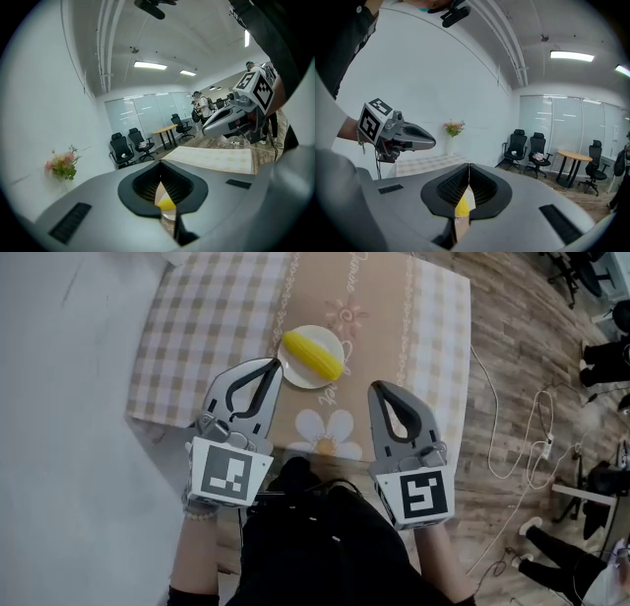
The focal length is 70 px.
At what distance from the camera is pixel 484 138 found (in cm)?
123.8

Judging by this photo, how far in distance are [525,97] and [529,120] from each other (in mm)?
785

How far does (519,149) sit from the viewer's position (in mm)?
1926

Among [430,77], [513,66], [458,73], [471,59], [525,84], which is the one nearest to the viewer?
[430,77]

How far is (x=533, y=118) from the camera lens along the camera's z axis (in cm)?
191.0

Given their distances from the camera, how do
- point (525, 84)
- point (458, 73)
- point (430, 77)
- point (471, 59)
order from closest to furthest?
point (430, 77), point (458, 73), point (471, 59), point (525, 84)

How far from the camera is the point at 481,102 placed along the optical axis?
42.69 inches

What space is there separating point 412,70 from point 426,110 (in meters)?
0.354

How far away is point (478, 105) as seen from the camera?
40.71 inches

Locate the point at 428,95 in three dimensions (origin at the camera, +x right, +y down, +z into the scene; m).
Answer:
(-0.365, -0.252, 0.542)

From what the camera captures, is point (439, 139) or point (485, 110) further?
point (485, 110)

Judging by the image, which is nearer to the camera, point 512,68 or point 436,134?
point 436,134

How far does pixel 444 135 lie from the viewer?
69.2cm

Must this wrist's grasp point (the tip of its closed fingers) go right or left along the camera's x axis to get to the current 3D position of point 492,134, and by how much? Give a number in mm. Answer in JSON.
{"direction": "right", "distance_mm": 403}

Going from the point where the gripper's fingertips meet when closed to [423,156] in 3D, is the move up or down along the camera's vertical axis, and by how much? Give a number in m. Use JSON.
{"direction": "down", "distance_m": 0.211}

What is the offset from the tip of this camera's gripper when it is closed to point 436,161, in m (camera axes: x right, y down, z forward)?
(-0.289, 0.237, 0.438)

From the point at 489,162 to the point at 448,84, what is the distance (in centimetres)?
158.3

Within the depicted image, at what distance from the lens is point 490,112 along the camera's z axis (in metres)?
1.294

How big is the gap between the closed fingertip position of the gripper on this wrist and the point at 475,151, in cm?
103.2

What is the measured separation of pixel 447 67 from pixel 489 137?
1.262m

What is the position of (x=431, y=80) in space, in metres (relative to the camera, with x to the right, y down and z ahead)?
(-0.352, -0.388, 0.536)

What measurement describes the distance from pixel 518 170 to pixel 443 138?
215.6cm

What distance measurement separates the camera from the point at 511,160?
2.208 metres

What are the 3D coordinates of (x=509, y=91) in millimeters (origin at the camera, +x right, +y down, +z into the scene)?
(1189, -1092, 2105)

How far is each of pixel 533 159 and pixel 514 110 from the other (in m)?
1.595

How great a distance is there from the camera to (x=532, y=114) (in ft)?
6.374

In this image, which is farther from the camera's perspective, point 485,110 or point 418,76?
point 485,110
